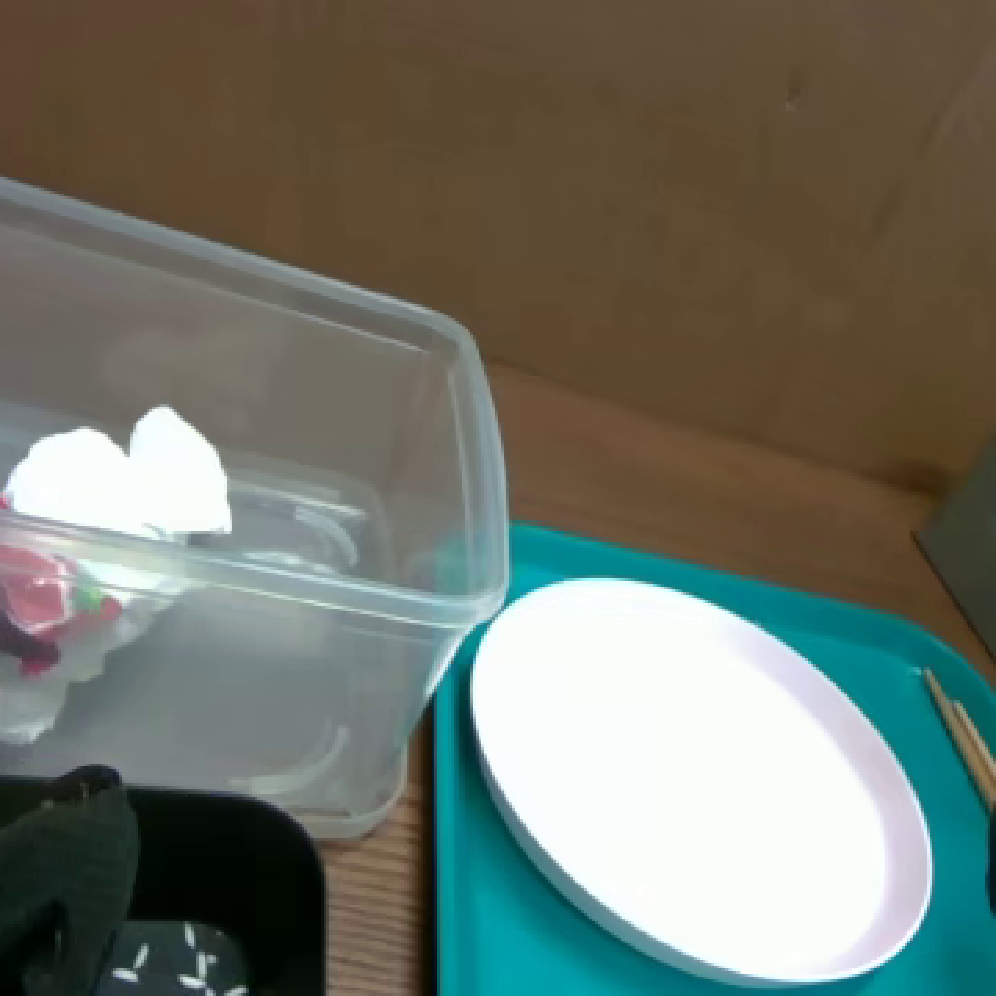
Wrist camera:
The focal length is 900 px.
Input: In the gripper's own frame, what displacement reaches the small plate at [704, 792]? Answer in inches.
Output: 2.1 inches to the right, 7.0 inches down, 7.4 inches forward
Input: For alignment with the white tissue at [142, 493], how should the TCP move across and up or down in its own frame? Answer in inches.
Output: 5.9 inches to the left, 2.5 inches down
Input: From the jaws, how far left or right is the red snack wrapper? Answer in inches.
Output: 5.0 inches to the left
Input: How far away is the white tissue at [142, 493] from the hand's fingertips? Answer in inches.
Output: Roughly 10.5 inches
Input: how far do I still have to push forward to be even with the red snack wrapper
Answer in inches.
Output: Roughly 4.0 inches
